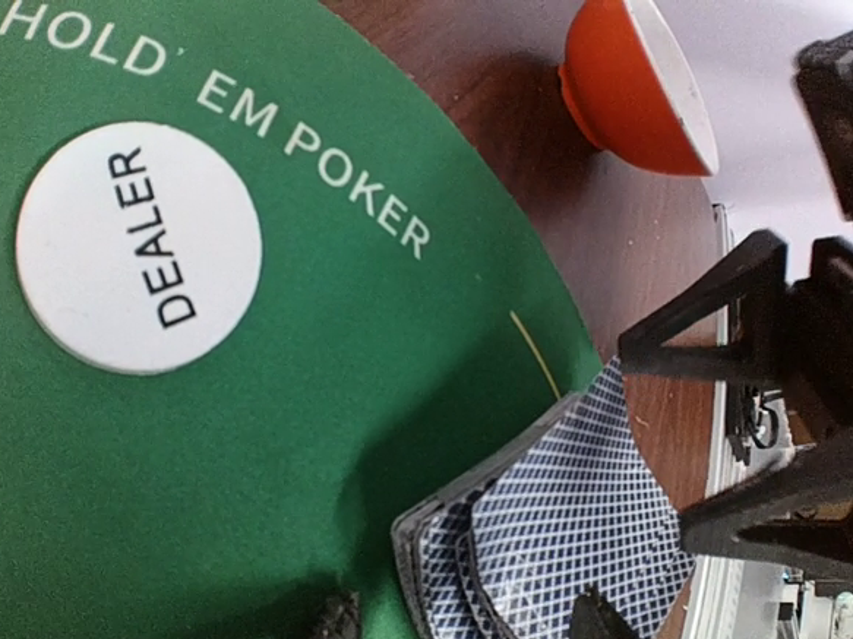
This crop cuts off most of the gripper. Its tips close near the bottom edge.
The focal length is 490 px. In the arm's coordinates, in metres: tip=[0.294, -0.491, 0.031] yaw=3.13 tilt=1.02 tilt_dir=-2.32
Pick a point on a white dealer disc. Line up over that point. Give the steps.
White dealer disc: pixel (139, 230)
Spot straight below the gripper: (435, 609)
Error right in the image ≈ -0.068 m
Error up in the image ≈ 0.068 m
Image right, in the arm's axes = (cos(yaw), sin(yaw)) = (cos(3.13), sin(3.13)) = (-1.000, 0.012)
Image up, in the arm's axes = (-sin(yaw), cos(yaw)) = (-0.012, -1.000)
Move = error right * image right + error up * image up = -0.068 * (-1.000, 0.012) + 0.068 * (-0.012, -1.000) = (0.067, -0.069) m
New position = tip + move = (0.294, -0.491) + (0.067, -0.069) = (0.361, -0.560) m
Distance to move = sqrt(0.067^2 + (-0.069)^2) = 0.096 m
Lined up already (within 0.02 m)? 0.096 >= 0.02, so no
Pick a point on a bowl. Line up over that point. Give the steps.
Bowl: pixel (632, 98)
Spot straight below the gripper: (435, 609)
Error right in the image ≈ 0.082 m
Error up in the image ≈ 0.181 m
Image right, in the arm's axes = (cos(yaw), sin(yaw)) = (cos(3.13), sin(3.13)) = (-1.000, 0.012)
Image up, in the arm's axes = (-sin(yaw), cos(yaw)) = (-0.012, -1.000)
Move = error right * image right + error up * image up = 0.082 * (-1.000, 0.012) + 0.181 * (-0.012, -1.000) = (-0.084, -0.180) m
New position = tip + move = (0.294, -0.491) + (-0.084, -0.180) = (0.210, -0.671) m
Distance to move = sqrt((-0.084)^2 + (-0.180)^2) = 0.199 m
Lined up already (within 0.02 m)? 0.199 >= 0.02, so no
